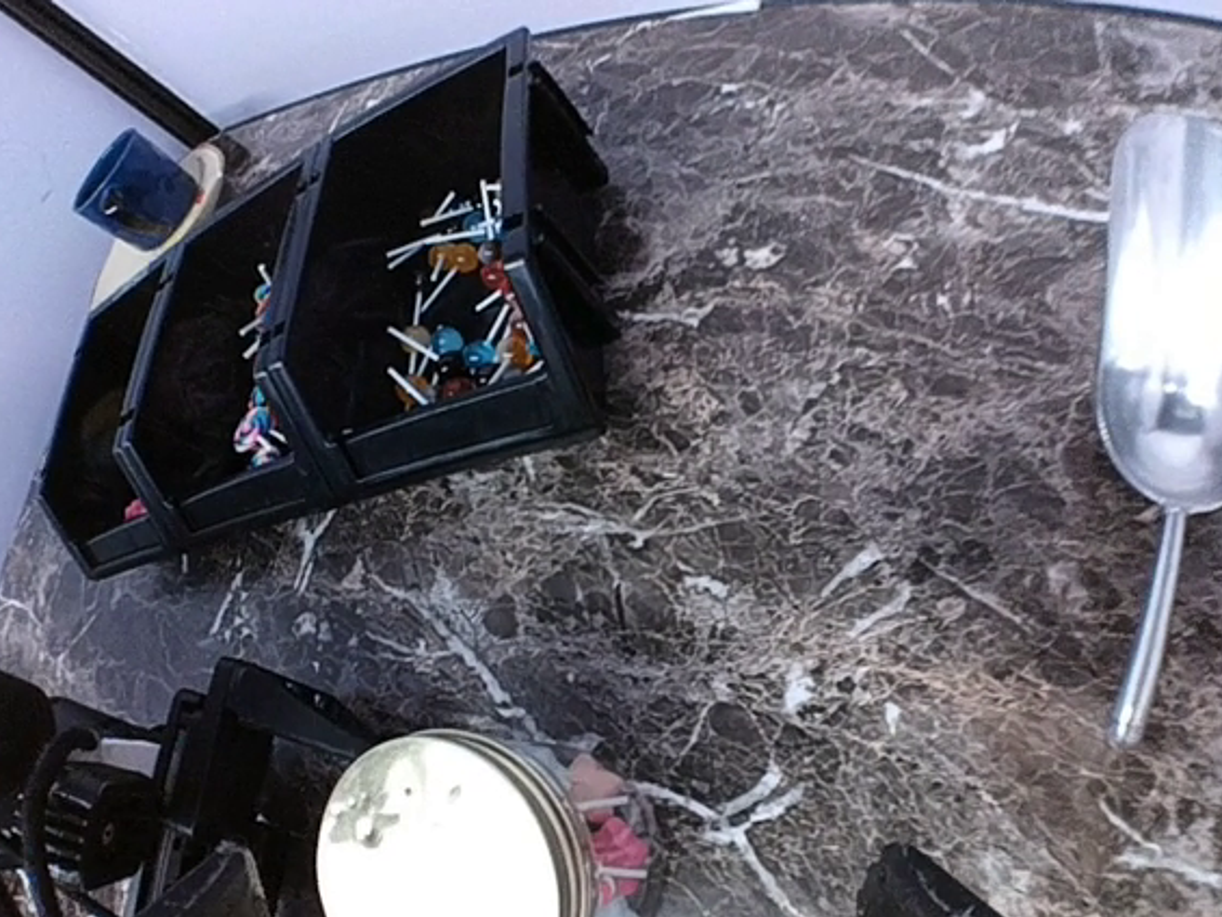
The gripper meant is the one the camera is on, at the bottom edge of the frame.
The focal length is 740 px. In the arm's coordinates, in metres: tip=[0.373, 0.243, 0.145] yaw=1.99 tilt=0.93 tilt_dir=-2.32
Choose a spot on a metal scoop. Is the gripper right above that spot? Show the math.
Metal scoop: at (1184, 373)
Going straight down, the gripper lands at: (778, 839)
Error right in the image ≈ 0.136 m
Error up in the image ≈ 0.101 m
Image right, in the arm's axes = (cos(yaw), sin(yaw)) = (cos(1.99), sin(1.99)) = (-0.407, 0.913)
Image up, in the arm's axes = (-sin(yaw), cos(yaw)) = (-0.913, -0.407)
Move = error right * image right + error up * image up = 0.136 * (-0.407, 0.913) + 0.101 * (-0.913, -0.407) = (-0.148, 0.083) m
Target = tip + move = (0.373, 0.243) + (-0.148, 0.083) = (0.225, 0.326) m
Distance to move = sqrt((-0.148)^2 + 0.083^2) = 0.170 m
Lined up (within 0.02 m)? 0.170 >= 0.02, so no
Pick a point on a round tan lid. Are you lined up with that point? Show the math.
Round tan lid: at (440, 887)
Going straight down, the gripper lands at: (778, 839)
Error right in the image ≈ -0.073 m
Error up in the image ≈ -0.009 m
Image right, in the arm's axes = (cos(yaw), sin(yaw)) = (cos(1.99), sin(1.99)) = (-0.407, 0.913)
Image up, in the arm's axes = (-sin(yaw), cos(yaw)) = (-0.913, -0.407)
Move = error right * image right + error up * image up = -0.073 * (-0.407, 0.913) + (-0.009) * (-0.913, -0.407) = (0.038, -0.063) m
Target = tip + move = (0.373, 0.243) + (0.038, -0.063) = (0.411, 0.180) m
Distance to move = sqrt(0.038^2 + (-0.063)^2) = 0.074 m
Lined up (within 0.02 m)? 0.074 >= 0.02, so no
